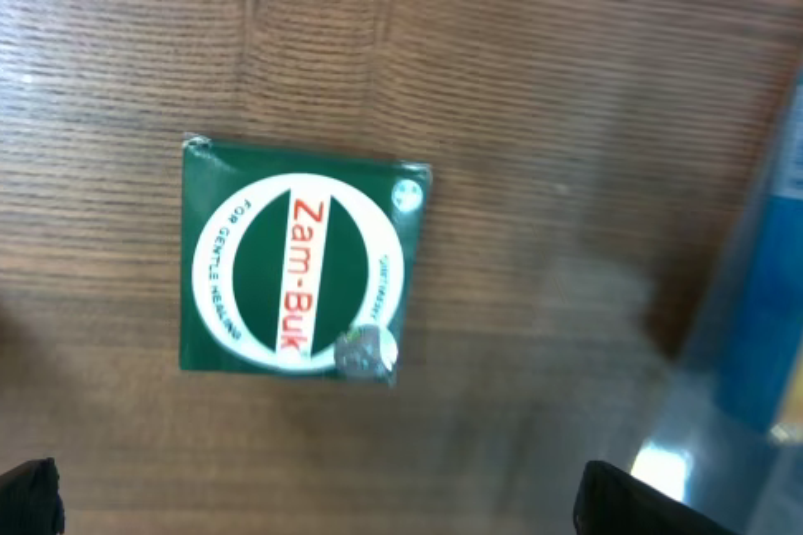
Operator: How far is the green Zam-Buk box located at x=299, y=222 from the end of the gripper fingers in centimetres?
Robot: 7.0
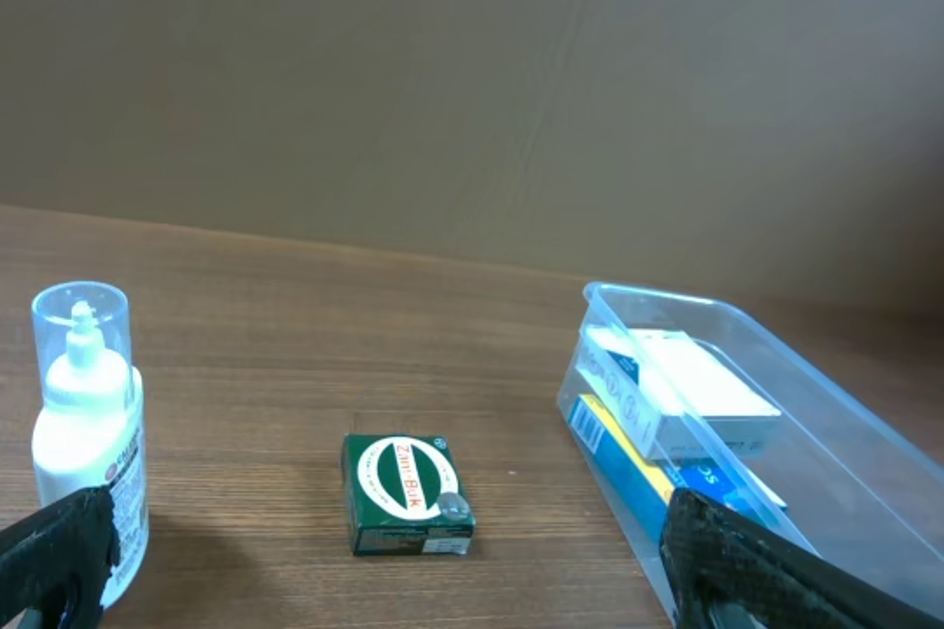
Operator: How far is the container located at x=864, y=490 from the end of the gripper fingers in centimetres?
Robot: 35.5
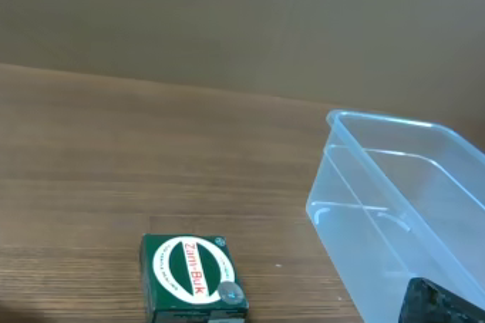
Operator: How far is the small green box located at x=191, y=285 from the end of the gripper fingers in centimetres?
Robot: 20.9
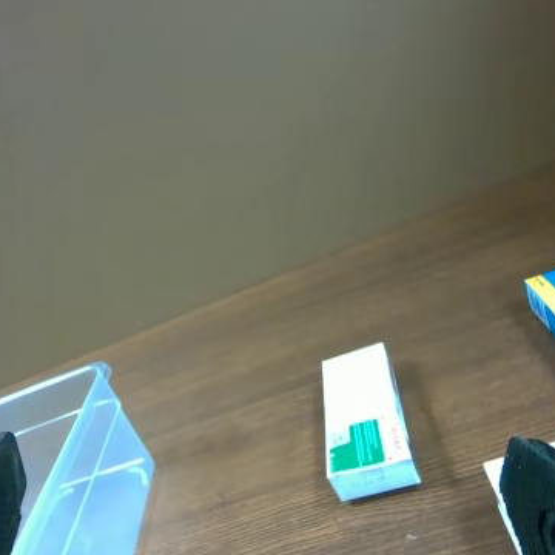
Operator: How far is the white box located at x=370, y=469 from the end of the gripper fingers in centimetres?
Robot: 21.9
